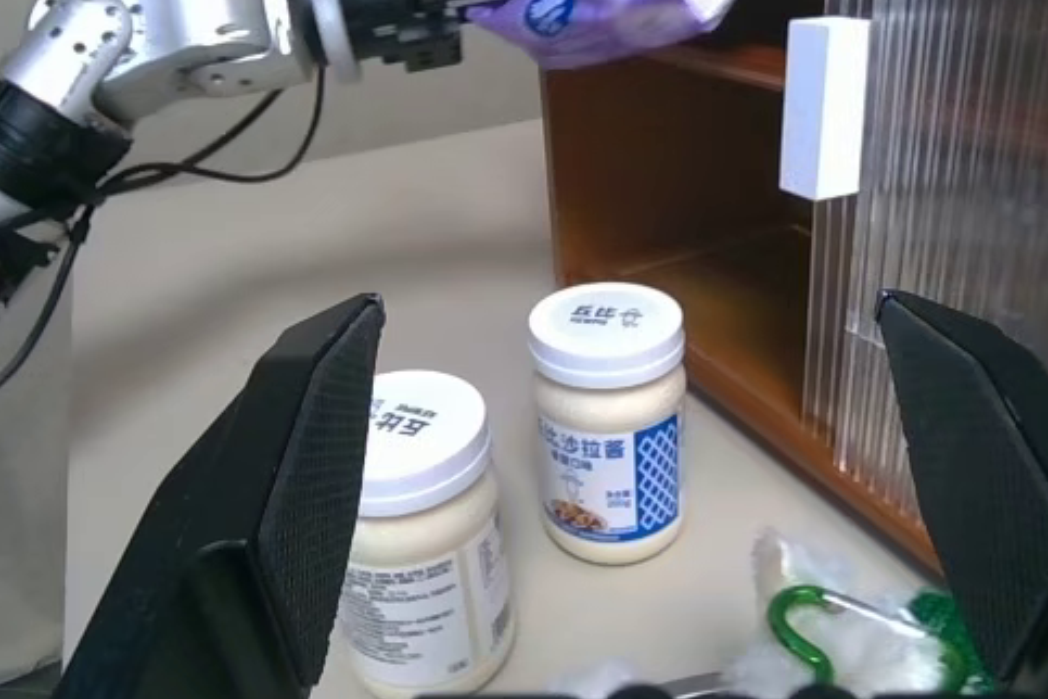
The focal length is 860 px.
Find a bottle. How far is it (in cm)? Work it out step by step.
Position in the image: (604, 339)
Edge pixels: (607, 283), (607, 563)
Size in pixels = 563 − 283 = 280 px
True size ≈ 10.0 cm
Distance from the camera = focal length × true size / size in pixels = 860 × 10.0 / 280 = 30.7 cm
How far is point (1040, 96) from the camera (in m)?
0.21
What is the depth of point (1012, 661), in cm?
7.4
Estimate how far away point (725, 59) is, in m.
0.32
